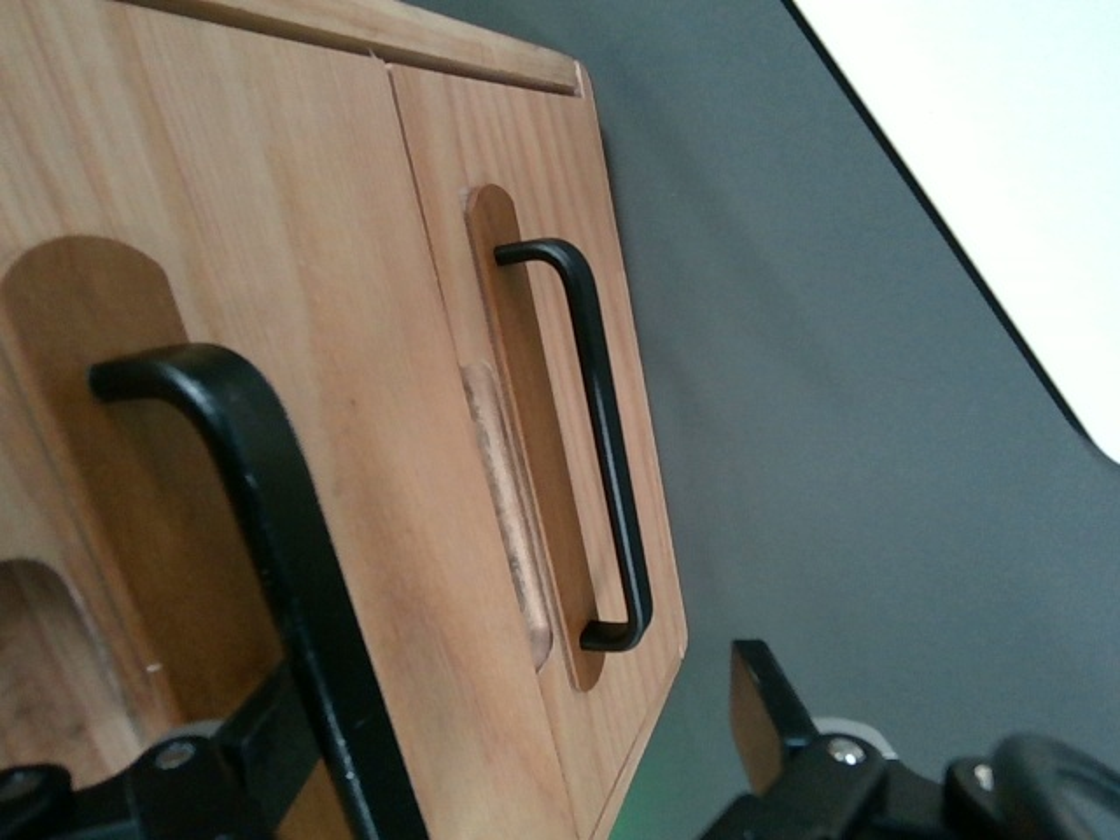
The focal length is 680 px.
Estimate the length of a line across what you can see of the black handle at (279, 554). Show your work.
Physical size ≈ 9.1 cm
Opposite edges: (159, 350), (405, 767)
Size in the image = sqrt((405 - 159)^2 + (767 - 350)^2) = 484 px
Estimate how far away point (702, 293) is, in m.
0.348
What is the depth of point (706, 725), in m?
0.444
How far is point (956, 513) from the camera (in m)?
0.330
